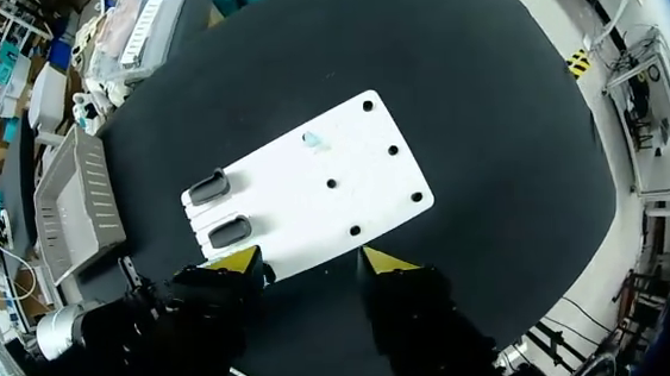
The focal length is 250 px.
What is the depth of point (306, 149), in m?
0.300
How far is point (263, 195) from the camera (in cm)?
30.1
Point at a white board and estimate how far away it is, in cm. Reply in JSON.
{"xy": [301, 218], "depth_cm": 29.0}
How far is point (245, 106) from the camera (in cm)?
33.3
